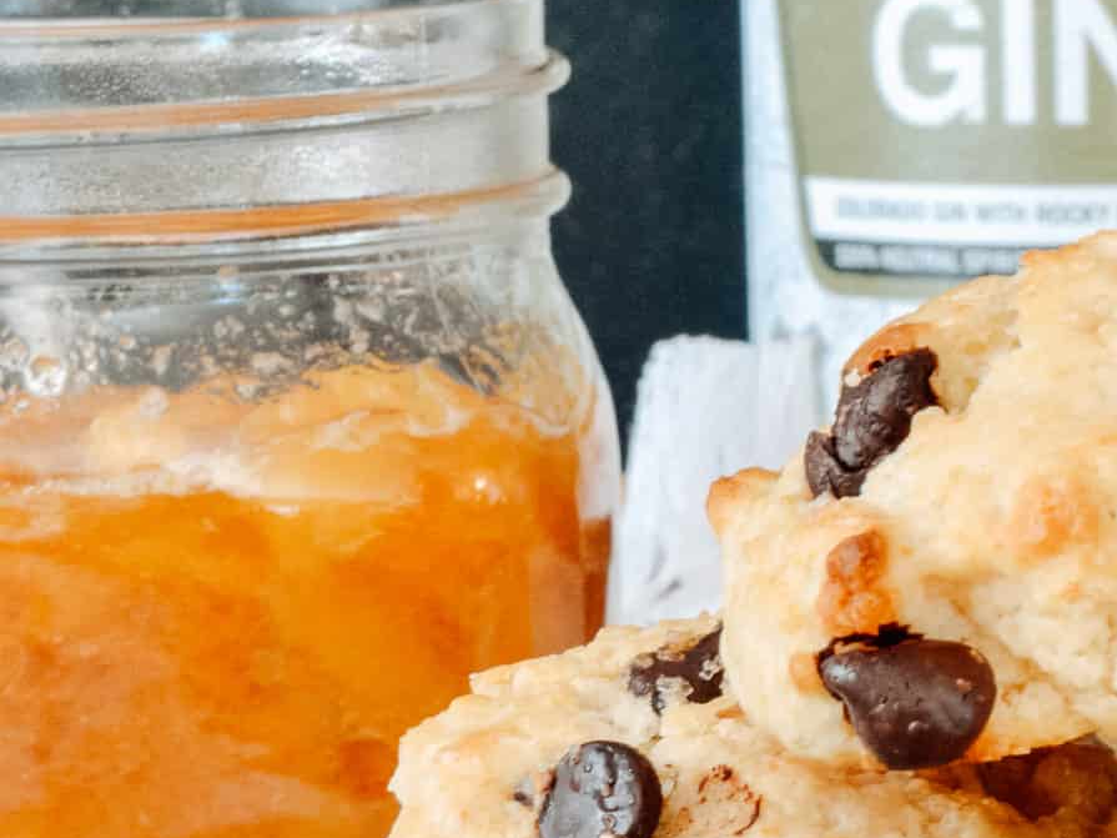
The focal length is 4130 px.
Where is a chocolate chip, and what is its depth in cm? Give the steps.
Position in the image: (910, 695)
Endpoints: (816, 658), (985, 724)
Apparent size = √((985 − 816)² + (724 − 658)²) = 181 px
Physical size ≈ 1.4 cm
Distance = focal length × physical size ÷ apparent size = 4130 × 1.4 ÷ 181 = 31.9 cm
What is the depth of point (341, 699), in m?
0.409
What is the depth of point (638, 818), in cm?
33.3
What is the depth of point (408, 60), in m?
0.414
